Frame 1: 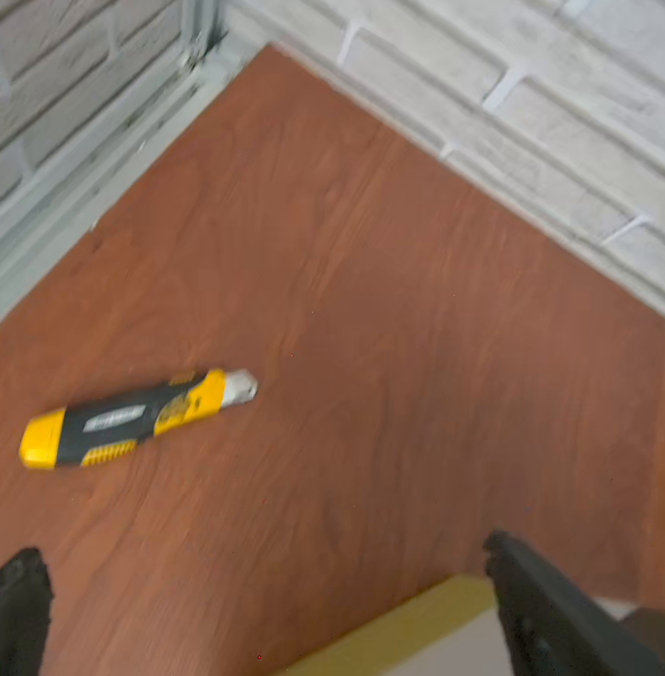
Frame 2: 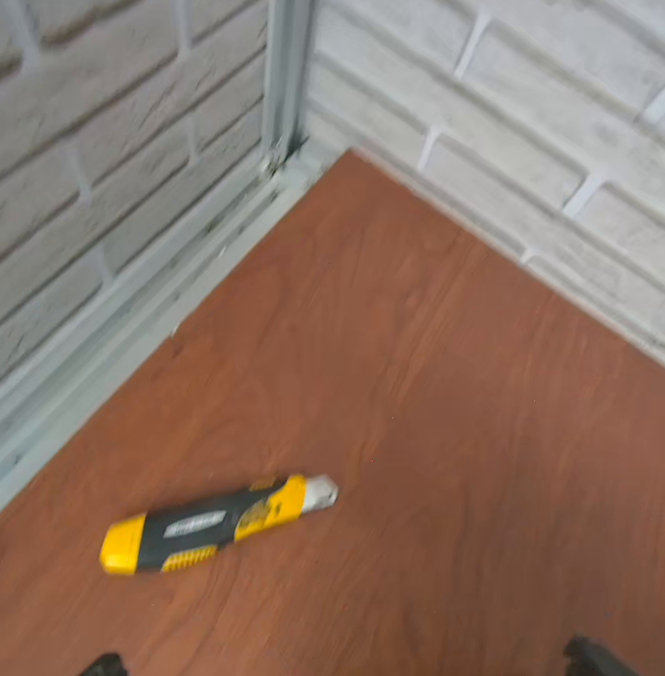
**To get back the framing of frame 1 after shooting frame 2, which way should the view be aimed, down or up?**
down

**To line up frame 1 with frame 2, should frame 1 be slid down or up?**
down

